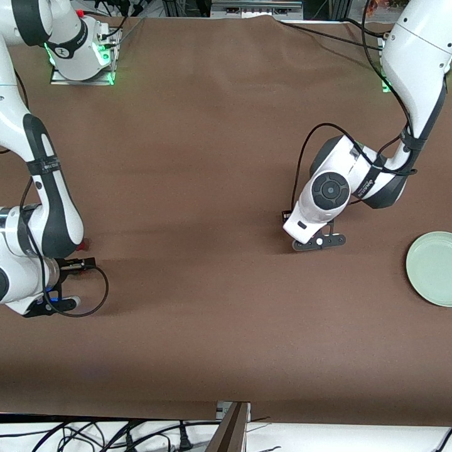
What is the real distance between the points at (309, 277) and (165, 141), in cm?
56.5
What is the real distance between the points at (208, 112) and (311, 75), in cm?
33.7
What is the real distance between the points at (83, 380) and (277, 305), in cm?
50.3
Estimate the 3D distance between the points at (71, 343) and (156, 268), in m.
0.27
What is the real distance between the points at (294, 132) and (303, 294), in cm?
47.4
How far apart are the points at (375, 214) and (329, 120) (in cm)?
31.5
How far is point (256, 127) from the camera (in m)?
1.21
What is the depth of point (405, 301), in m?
1.04
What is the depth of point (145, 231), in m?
1.10
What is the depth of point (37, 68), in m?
1.27
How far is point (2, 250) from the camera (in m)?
0.71
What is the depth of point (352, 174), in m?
0.79
